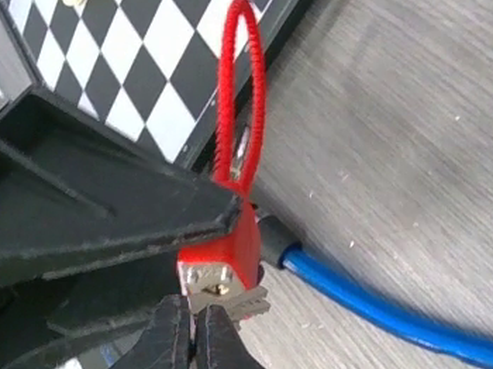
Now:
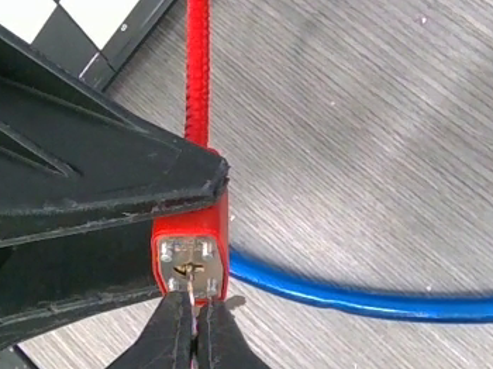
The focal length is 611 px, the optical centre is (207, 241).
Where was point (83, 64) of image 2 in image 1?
[213, 89]
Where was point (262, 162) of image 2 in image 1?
[382, 184]
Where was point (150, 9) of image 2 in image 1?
[269, 27]
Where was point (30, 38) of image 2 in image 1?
[174, 65]
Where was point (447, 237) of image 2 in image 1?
out of view
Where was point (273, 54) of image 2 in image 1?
[395, 65]
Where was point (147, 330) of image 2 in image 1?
moved
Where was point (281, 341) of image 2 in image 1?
out of view
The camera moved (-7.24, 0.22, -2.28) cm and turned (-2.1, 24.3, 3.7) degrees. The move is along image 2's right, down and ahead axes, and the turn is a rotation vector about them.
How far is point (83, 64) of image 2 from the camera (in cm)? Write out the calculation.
Match in image 1: (213, 89)
Lens distortion: small
Without the rotation = (213, 89) rotated by (2.1, -24.3, -3.7) degrees = (-75, 58)
Disparity in x = -75 - 83 = -158 px
Pixels from centre = -75 - 207 = -282 px
Depth = (focal length * move right - pixels from centre * move ahead) / disparity = (611 * (-7.24) - (-282) * (-2.28)) / (-158) = (-4423.64 - 642.96) / (-158) = -5066.6 / (-158) = 32.1 cm
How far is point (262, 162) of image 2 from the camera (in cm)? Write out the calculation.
Match in image 1: (382, 184)
Lens distortion: small
Without the rotation = (382, 184) rotated by (2.1, -24.3, -3.7) degrees = (113, 160)
Disparity in x = 113 - 262 = -149 px
Pixels from centre = 113 - 207 = -94 px
Depth = (focal length * move right - pixels from centre * move ahead) / disparity = (611 * (-7.24) - (-94) * (-2.28)) / (-149) = (-4423.64 - 214.32) / (-149) = -4637.96 / (-149) = 31.1 cm
